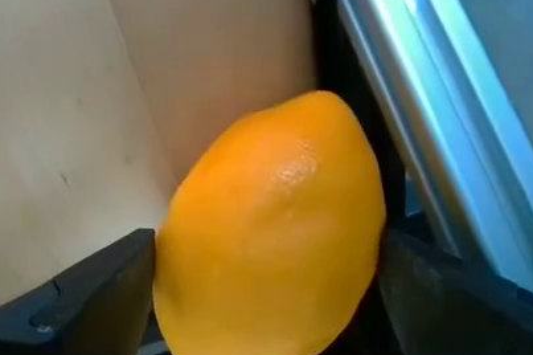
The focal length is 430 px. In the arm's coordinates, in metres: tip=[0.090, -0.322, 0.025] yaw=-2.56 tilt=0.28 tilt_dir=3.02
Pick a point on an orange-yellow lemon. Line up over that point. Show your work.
Orange-yellow lemon: at (270, 253)
Going straight down, the gripper lands at: (253, 246)
Error right in the image: about 0.000 m
Error up in the image: about 0.009 m
Image right, in the arm's axes = (cos(yaw), sin(yaw)) = (cos(-2.56), sin(-2.56)) = (-0.836, -0.549)
Image up, in the arm's axes = (-sin(yaw), cos(yaw)) = (0.549, -0.836)
Move = error right * image right + error up * image up = 0.000 * (-0.836, -0.549) + 0.009 * (0.549, -0.836) = (0.005, -0.008) m
Target = tip + move = (0.090, -0.322) + (0.005, -0.008) = (0.095, -0.330) m
Distance to move = sqrt(0.005^2 + (-0.008)^2) = 0.009 m
Lined up before the move (within 0.02 m)? 0.009 < 0.02, so yes
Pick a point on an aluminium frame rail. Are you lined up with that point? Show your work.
Aluminium frame rail: at (449, 127)
Going straight down, the gripper lands at: (253, 246)
Error right in the image: about 0.037 m
Error up in the image: about 0.034 m
Image right, in the arm's axes = (cos(yaw), sin(yaw)) = (cos(-2.56), sin(-2.56)) = (-0.836, -0.549)
Image up, in the arm's axes = (-sin(yaw), cos(yaw)) = (0.549, -0.836)
Move = error right * image right + error up * image up = 0.037 * (-0.836, -0.549) + 0.034 * (0.549, -0.836) = (-0.012, -0.049) m
Target = tip + move = (0.090, -0.322) + (-0.012, -0.049) = (0.078, -0.371) m
Distance to move = sqrt((-0.012)^2 + (-0.049)^2) = 0.050 m
Lined up (within 0.02 m)? 0.050 >= 0.02, so no
